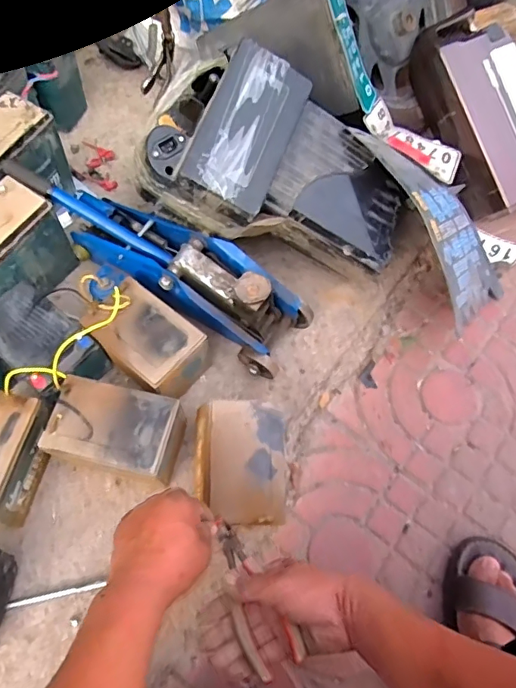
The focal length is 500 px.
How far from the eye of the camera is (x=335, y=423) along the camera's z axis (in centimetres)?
76.3

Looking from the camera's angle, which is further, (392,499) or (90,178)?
(90,178)

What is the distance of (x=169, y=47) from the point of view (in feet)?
2.831

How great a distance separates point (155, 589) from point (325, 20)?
0.767m

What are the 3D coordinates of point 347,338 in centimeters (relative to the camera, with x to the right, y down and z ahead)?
(14.1, -0.9, 78.3)

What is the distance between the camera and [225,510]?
582mm

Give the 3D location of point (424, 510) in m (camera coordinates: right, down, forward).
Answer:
(0.237, 0.238, 0.708)

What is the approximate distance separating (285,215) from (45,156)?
1.295 ft

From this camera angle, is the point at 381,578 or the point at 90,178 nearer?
the point at 381,578

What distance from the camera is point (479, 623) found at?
23.46 inches

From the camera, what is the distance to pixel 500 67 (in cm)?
83.2

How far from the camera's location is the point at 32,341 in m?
0.665

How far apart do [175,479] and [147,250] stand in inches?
12.75

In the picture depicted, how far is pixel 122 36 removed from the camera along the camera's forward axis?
1035mm

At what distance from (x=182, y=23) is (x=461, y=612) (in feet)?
3.392

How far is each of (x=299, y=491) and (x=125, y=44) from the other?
94.8 centimetres

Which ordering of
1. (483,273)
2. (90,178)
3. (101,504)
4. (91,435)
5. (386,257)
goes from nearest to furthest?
(91,435) → (101,504) → (386,257) → (483,273) → (90,178)

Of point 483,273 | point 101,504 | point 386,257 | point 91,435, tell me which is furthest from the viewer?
point 483,273

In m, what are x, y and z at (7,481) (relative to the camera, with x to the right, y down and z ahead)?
(-0.299, 0.165, 0.594)

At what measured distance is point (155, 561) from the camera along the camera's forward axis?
42.2 cm

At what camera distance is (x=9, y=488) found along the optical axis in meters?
0.604

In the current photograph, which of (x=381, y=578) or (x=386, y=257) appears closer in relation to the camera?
(x=381, y=578)

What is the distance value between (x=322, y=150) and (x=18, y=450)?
0.568m
